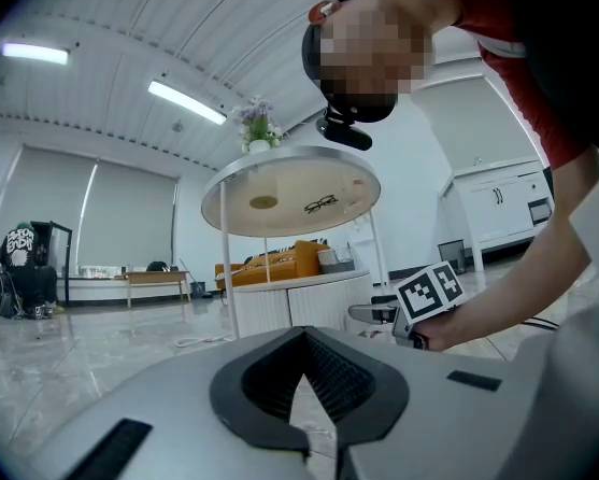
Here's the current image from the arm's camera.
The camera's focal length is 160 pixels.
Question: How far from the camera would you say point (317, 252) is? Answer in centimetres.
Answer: Around 173.2 centimetres

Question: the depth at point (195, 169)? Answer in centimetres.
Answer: Around 323.2 centimetres

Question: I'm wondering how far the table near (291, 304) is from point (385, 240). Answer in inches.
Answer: Around 68.0 inches

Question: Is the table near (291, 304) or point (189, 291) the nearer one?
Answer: The table near (291, 304)

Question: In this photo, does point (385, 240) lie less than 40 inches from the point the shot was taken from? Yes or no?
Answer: No

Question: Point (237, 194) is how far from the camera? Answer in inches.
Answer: Around 15.3 inches

